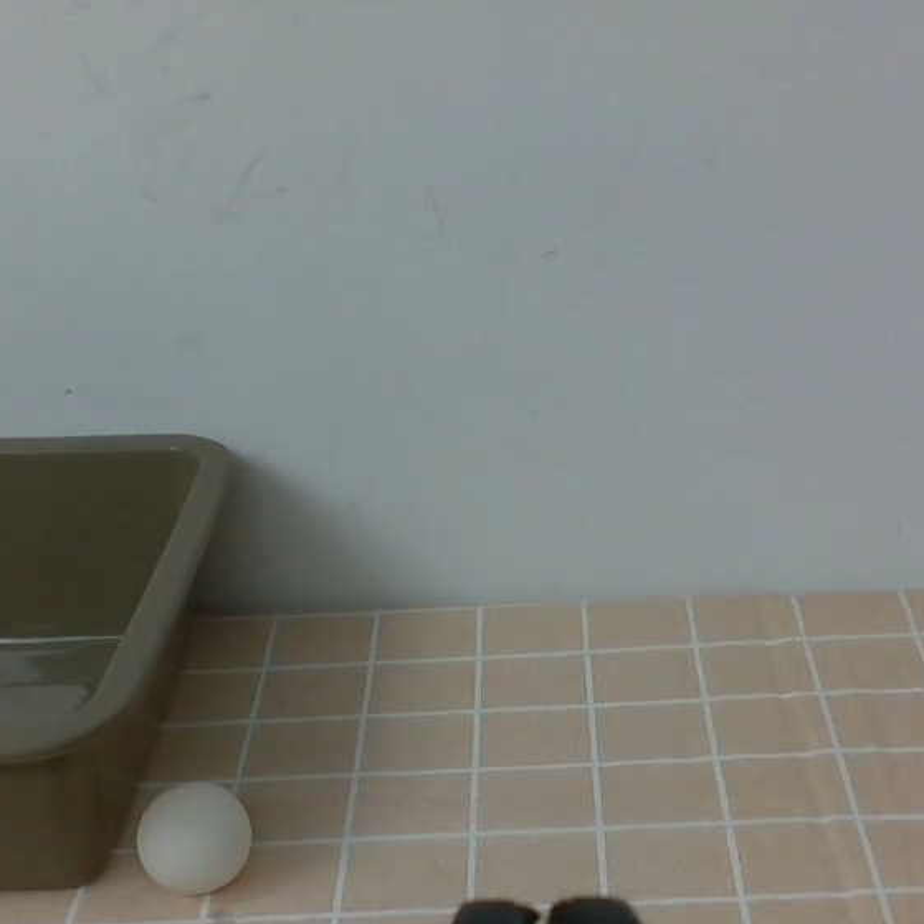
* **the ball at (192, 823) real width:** 0.040 m
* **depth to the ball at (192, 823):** 0.525 m
